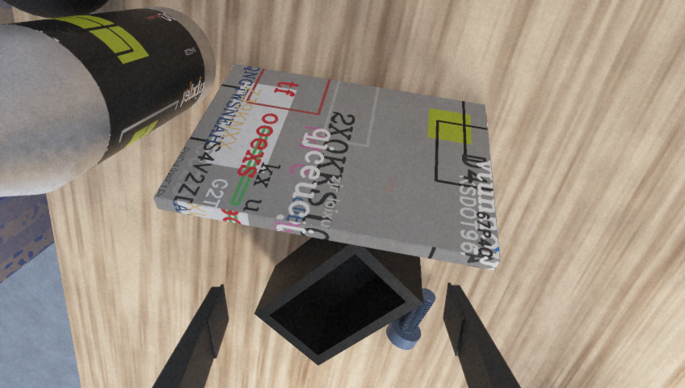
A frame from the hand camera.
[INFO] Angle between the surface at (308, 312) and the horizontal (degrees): 90
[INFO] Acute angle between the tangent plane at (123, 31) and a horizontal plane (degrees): 90
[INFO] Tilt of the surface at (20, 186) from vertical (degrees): 24
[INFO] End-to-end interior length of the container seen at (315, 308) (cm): 7.2
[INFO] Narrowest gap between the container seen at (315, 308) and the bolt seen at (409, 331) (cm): 1.7
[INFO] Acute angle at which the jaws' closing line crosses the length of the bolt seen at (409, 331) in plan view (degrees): 69
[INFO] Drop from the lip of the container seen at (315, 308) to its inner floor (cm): 4.1
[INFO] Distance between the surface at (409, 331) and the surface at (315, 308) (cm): 6.6
